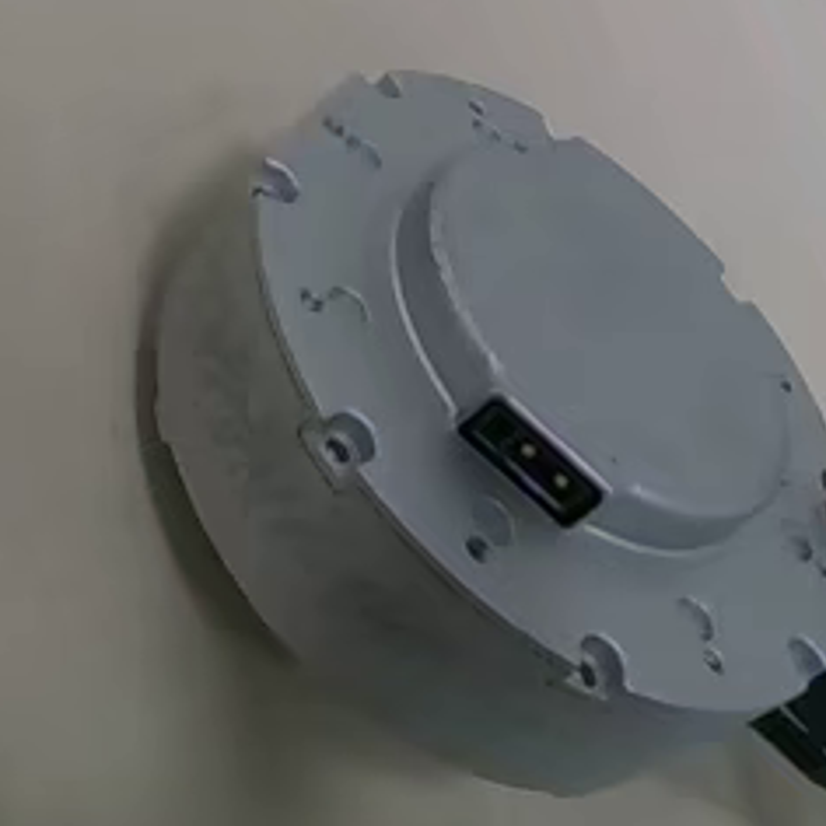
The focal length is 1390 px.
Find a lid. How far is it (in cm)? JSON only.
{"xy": [582, 386], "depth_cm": 14.5}
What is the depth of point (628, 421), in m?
0.15
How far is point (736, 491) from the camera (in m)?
0.15
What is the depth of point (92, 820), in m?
0.13
